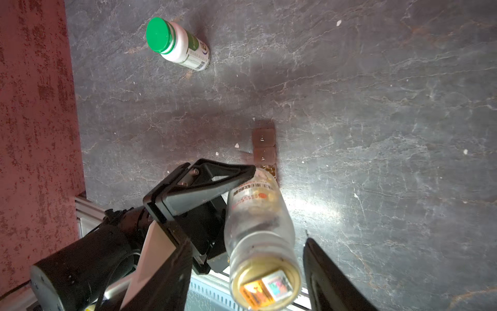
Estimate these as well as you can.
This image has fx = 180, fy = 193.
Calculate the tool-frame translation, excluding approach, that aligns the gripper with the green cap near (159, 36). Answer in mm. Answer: Left: 115 mm and up: 111 mm
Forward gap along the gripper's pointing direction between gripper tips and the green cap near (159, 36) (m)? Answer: ~0.220 m
